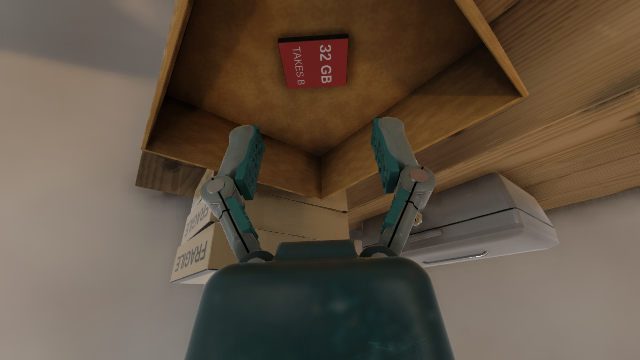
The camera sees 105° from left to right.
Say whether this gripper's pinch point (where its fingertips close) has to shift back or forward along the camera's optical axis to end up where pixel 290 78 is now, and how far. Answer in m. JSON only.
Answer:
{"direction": "forward", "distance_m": 0.052}

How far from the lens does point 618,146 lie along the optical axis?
275 millimetres

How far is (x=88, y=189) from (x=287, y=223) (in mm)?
281

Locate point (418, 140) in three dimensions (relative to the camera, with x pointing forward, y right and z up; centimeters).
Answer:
(17.6, 7.0, 2.8)

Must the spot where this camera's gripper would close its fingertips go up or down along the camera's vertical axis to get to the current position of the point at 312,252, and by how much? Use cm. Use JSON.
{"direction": "down", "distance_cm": 3.8}

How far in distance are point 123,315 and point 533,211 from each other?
21.35 inches

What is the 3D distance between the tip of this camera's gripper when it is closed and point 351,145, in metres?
0.120

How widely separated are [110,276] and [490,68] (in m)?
0.439

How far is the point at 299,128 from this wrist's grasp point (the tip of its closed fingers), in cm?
11.2

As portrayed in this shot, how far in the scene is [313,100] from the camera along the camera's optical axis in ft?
0.643

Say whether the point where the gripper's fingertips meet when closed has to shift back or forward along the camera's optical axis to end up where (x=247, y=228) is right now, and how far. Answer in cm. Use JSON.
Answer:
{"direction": "back", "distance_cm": 3.6}

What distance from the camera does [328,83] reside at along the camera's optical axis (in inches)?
6.90

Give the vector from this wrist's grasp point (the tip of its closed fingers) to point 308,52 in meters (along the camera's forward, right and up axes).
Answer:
(0.035, -0.006, 0.061)

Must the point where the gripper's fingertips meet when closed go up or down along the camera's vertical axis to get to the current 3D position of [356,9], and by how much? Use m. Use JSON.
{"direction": "up", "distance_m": 0.076}

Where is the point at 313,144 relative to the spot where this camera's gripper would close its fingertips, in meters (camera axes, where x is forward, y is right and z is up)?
(0.130, -0.005, 0.017)

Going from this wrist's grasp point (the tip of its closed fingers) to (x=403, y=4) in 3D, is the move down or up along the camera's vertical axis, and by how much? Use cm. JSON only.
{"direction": "up", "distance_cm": 7.8}

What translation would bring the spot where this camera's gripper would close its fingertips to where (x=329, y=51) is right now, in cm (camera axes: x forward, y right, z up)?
(3.5, 0.7, 6.1)

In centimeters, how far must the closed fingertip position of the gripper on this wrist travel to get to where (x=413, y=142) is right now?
9.2

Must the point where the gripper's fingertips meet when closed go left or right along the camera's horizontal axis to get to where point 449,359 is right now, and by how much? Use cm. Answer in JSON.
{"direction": "right", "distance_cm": 2.7}

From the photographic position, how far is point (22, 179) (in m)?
0.293
